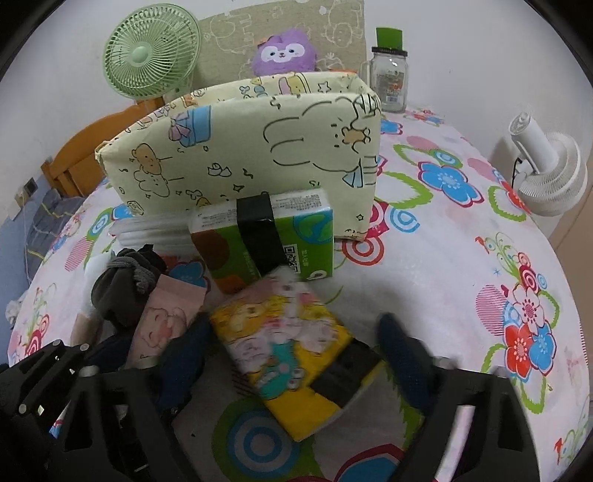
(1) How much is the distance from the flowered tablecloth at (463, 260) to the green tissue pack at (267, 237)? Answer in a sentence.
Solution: The Euclidean distance from the flowered tablecloth at (463, 260) to the green tissue pack at (267, 237) measures 14.3 centimeters.
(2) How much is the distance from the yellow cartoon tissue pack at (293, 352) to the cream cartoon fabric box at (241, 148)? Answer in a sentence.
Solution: The Euclidean distance from the yellow cartoon tissue pack at (293, 352) to the cream cartoon fabric box at (241, 148) measures 10.2 centimeters.
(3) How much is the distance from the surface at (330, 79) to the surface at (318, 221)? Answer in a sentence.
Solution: The Euclidean distance from the surface at (330, 79) to the surface at (318, 221) measures 18.1 centimeters.
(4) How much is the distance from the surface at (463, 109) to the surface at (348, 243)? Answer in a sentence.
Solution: The Euclidean distance from the surface at (463, 109) to the surface at (348, 243) measures 63.7 centimeters.
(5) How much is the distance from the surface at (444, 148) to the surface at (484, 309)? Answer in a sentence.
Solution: The Euclidean distance from the surface at (444, 148) to the surface at (484, 309) measures 26.0 centimeters.
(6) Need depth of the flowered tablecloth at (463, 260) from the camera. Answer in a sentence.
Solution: The flowered tablecloth at (463, 260) lies at roughly 13.7 centimeters from the camera.
